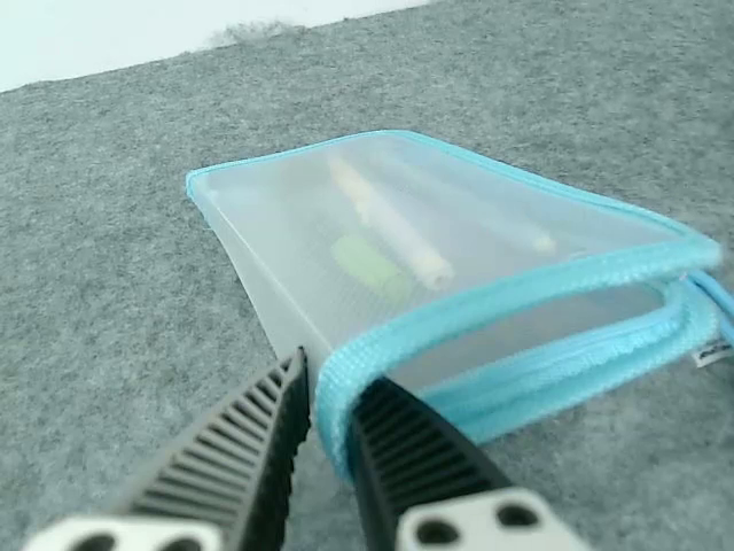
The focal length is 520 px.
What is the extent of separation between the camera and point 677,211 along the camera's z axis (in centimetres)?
26.9

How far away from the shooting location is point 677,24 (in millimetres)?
383

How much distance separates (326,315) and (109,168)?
8.79 inches

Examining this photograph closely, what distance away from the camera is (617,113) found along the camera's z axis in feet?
1.06

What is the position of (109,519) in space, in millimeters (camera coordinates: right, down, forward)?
(-36, 34, 72)

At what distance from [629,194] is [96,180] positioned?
300 mm

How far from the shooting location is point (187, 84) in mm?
363

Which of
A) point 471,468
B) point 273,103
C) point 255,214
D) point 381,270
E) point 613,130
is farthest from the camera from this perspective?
point 273,103

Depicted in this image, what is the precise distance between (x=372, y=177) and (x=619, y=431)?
5.84 inches

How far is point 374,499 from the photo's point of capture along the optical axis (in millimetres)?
83

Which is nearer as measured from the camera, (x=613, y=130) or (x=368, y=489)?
(x=368, y=489)

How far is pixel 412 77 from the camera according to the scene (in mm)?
360

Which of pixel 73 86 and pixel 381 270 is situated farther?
pixel 73 86

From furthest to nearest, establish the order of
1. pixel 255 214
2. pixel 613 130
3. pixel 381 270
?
pixel 613 130, pixel 255 214, pixel 381 270

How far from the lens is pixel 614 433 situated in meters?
0.20

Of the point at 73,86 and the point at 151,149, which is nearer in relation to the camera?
the point at 151,149

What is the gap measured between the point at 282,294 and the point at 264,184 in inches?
3.47

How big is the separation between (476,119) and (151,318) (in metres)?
0.22

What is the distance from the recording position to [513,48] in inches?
14.81

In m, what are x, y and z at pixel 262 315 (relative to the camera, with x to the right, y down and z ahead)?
(-0.042, 0.016, 0.212)

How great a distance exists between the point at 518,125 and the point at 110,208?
24.5cm

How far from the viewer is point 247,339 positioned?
0.23 meters

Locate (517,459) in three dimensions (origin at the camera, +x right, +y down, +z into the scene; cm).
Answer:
(5.8, 6.9, 19.7)
